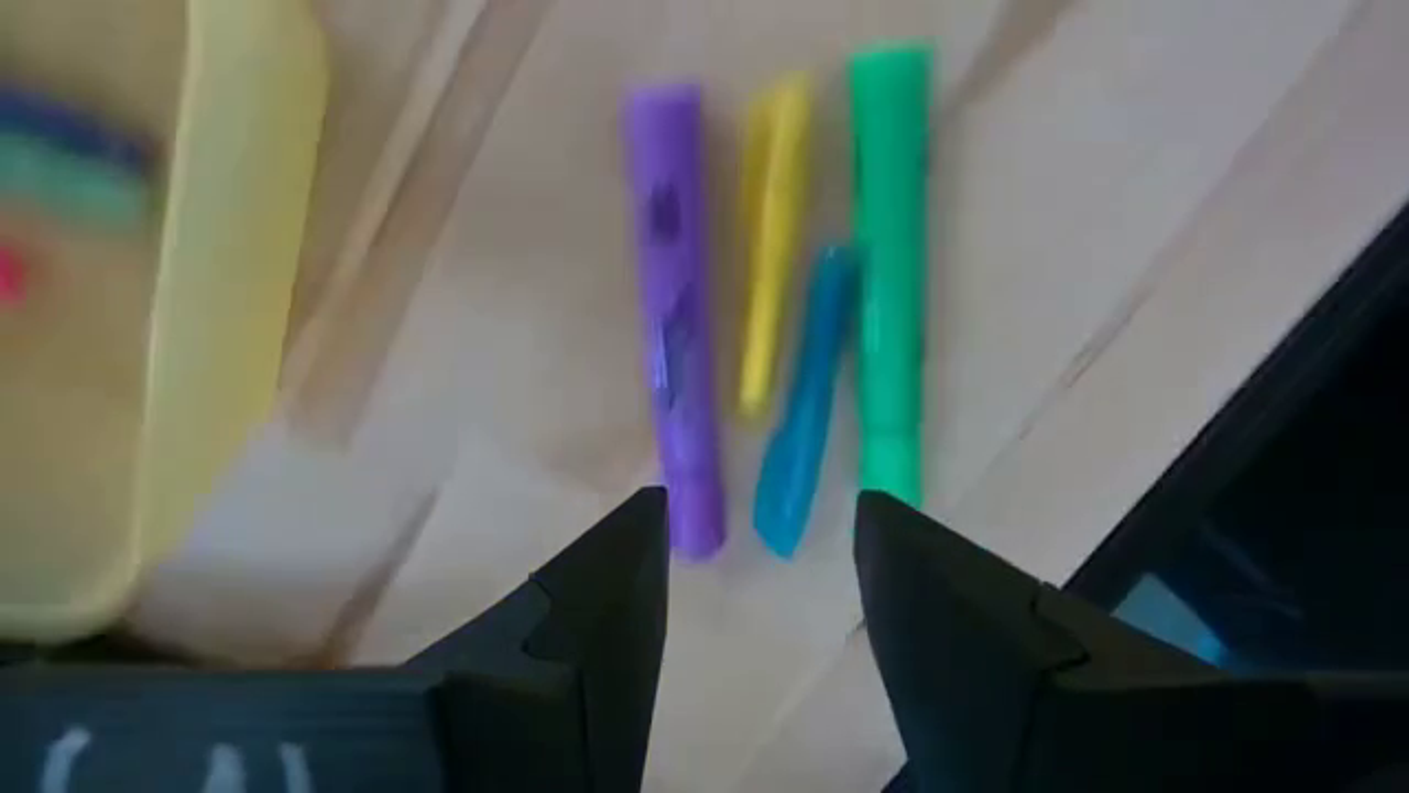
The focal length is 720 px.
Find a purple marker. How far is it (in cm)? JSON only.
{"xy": [663, 106], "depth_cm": 15.7}
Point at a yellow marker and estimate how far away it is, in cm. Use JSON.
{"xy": [780, 113], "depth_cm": 16.6}
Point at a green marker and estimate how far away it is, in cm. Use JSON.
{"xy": [892, 67], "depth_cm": 15.7}
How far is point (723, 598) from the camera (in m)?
0.227
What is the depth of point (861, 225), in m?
0.174
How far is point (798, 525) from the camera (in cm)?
21.0
